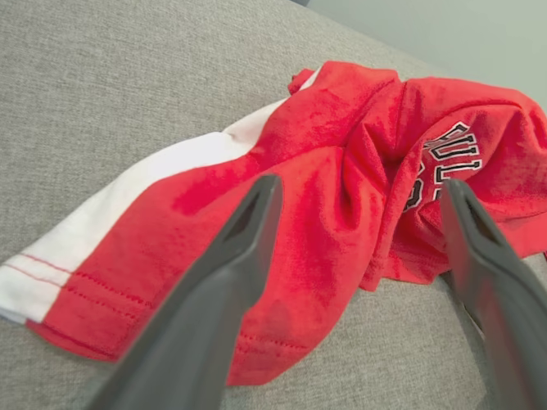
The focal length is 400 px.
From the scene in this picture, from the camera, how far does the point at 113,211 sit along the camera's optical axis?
0.487ft

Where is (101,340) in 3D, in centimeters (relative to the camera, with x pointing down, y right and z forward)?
(4.1, -5.2, 13.7)

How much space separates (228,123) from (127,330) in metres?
0.117

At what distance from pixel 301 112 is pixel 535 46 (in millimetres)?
825

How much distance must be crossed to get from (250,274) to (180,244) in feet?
0.206

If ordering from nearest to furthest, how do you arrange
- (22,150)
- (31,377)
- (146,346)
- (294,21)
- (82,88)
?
(146,346) → (31,377) → (22,150) → (82,88) → (294,21)

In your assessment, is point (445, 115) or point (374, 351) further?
point (374, 351)

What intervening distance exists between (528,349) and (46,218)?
157mm

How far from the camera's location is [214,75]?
0.753ft

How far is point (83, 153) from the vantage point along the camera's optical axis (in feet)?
0.576

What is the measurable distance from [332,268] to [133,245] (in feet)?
0.231

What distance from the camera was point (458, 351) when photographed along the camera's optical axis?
220 mm

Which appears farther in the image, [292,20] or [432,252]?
[292,20]

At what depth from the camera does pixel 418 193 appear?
0.600 feet

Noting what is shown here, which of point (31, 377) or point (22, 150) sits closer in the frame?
point (31, 377)

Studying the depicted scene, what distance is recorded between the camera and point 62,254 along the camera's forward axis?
0.464 feet

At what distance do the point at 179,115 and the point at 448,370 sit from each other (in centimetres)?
19.5

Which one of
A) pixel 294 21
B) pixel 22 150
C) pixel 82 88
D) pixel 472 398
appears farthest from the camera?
pixel 294 21

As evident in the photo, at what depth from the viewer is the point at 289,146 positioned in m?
0.178

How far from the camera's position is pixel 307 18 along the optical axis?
12.89 inches

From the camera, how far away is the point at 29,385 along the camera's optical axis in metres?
0.136

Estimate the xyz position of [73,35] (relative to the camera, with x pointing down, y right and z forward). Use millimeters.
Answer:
(-81, -94, 200)

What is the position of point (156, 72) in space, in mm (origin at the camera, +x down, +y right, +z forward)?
(-68, -59, 212)
